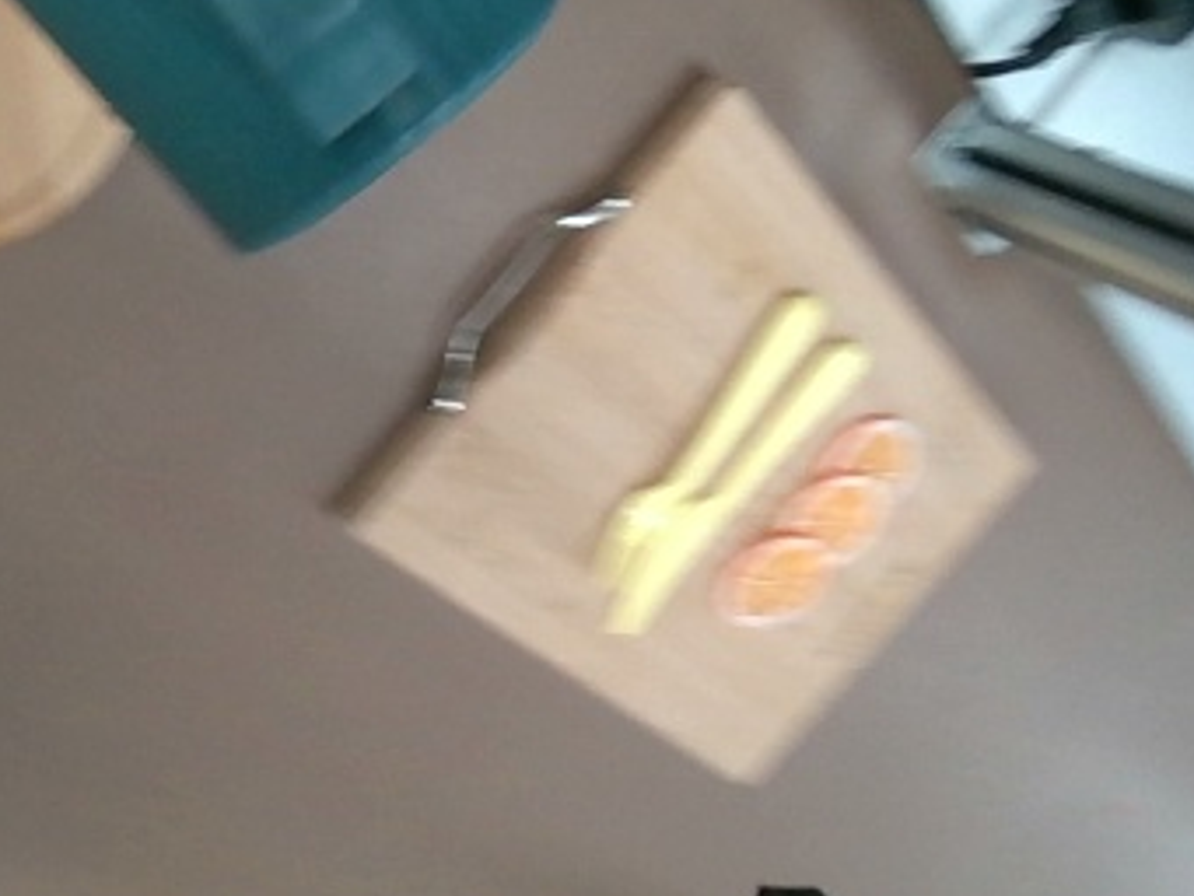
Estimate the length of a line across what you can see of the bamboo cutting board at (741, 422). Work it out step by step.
Actual size ≈ 24.0 cm
Endpoints: (544, 656), (876, 263)
Apparent size = √((876 - 544)² + (656 - 263)²) = 514 px
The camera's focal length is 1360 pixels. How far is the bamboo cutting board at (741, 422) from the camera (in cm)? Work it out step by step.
Depth = focal length · actual size / apparent size = 1360 · 24.0 / 514 = 63.5 cm
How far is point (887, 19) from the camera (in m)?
0.586
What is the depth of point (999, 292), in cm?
69.4
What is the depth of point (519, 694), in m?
0.674
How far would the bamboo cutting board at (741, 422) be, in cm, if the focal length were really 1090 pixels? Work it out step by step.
Depth = focal length · actual size / apparent size = 1090 · 24.0 / 514 = 50.9 cm
